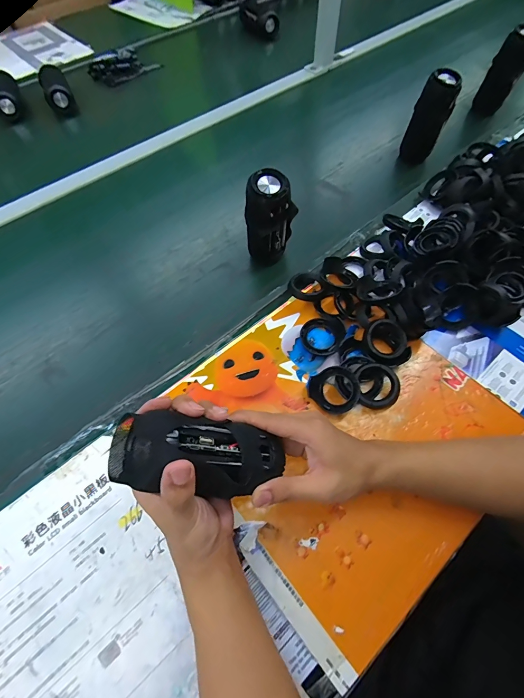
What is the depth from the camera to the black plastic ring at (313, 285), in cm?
50.5
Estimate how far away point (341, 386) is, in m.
0.435
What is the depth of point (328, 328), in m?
0.480
